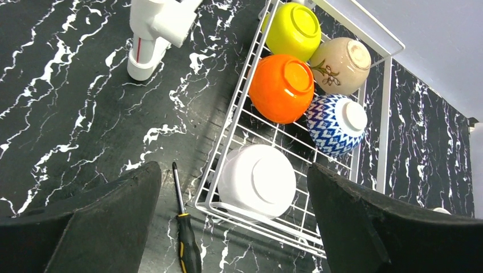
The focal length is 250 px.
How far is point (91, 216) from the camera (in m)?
0.077
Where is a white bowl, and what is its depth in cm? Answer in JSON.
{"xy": [257, 183], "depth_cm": 29.3}
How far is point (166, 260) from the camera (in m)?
0.319
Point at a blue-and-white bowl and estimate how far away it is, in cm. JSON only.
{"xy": [336, 114], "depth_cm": 39.5}
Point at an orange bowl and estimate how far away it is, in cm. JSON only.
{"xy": [281, 92], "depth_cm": 35.4}
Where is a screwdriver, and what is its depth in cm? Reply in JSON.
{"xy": [190, 257], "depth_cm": 31.1}
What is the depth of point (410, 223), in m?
0.063
